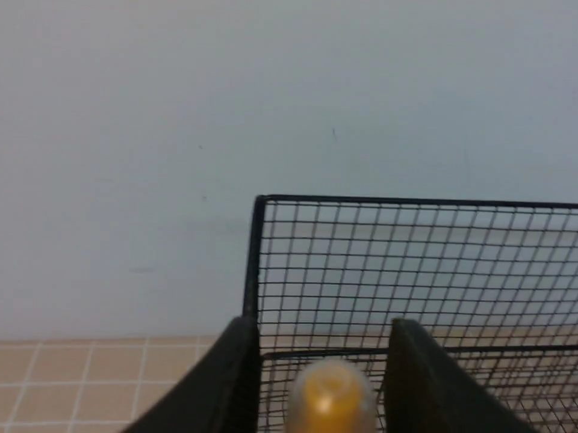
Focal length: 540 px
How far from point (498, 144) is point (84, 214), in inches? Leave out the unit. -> 14.1
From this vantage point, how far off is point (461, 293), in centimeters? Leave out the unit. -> 56.3
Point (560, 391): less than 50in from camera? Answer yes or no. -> Yes.
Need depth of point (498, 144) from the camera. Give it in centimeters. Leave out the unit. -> 46.8
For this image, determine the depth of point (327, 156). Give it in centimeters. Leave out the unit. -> 45.8
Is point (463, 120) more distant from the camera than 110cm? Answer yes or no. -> No.
